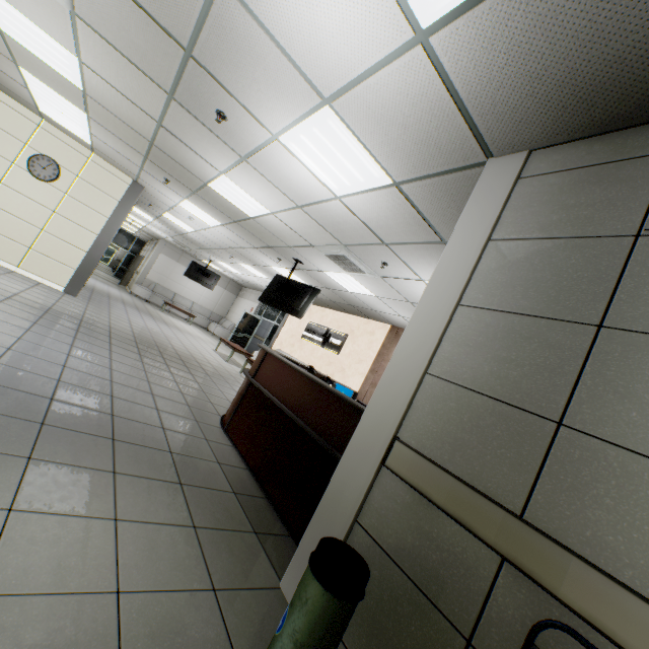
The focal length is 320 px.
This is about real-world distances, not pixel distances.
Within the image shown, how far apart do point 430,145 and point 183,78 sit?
8.72ft

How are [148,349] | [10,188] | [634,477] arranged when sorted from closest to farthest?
1. [634,477]
2. [148,349]
3. [10,188]

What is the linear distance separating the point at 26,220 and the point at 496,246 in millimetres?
9643

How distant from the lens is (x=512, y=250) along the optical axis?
6.50ft

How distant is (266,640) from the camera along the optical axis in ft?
5.41

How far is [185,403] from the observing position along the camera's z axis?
4547 millimetres

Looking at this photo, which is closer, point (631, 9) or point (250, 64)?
point (631, 9)

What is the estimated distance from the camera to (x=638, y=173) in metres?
1.66

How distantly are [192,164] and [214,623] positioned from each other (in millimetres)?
5855

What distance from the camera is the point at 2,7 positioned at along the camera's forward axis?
3750mm

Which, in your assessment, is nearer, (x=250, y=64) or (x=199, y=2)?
(x=199, y=2)

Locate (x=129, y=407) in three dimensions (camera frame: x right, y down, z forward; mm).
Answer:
(-2105, 891, 3500)

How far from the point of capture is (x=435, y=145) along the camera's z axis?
2.55 meters

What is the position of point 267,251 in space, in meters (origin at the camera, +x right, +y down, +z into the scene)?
(-1.50, -1.90, 8.52)

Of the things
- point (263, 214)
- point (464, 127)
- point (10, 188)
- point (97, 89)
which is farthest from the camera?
point (10, 188)

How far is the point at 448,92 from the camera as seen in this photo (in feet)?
6.89

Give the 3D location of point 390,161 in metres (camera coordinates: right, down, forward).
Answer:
(0.61, -1.49, 2.97)

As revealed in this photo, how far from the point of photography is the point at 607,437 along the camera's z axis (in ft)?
4.26

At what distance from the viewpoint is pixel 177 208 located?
8.85 meters

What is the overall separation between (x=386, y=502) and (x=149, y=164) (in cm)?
738

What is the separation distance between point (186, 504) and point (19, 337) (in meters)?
3.19

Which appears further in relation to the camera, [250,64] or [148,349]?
[148,349]

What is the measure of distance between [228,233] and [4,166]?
4764 millimetres
